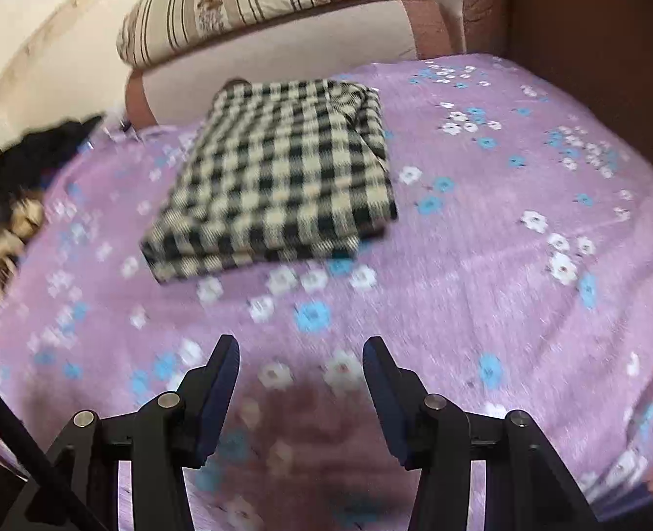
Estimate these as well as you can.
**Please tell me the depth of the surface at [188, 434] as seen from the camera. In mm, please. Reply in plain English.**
The surface at [188, 434] lies at roughly 63mm from the camera.

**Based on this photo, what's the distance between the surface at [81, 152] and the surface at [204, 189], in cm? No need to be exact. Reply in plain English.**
The 3D distance between the surface at [81, 152] and the surface at [204, 189] comes to 72cm.

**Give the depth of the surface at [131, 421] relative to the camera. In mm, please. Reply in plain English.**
The estimated depth of the surface at [131, 421] from the camera is 64mm.

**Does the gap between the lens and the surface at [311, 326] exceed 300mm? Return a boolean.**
false

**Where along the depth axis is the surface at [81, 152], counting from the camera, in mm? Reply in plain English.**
Looking through the camera, the surface at [81, 152] is about 611mm away.

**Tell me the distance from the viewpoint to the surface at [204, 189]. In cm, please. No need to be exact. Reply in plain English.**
The camera is separated from the surface at [204, 189] by 27cm.

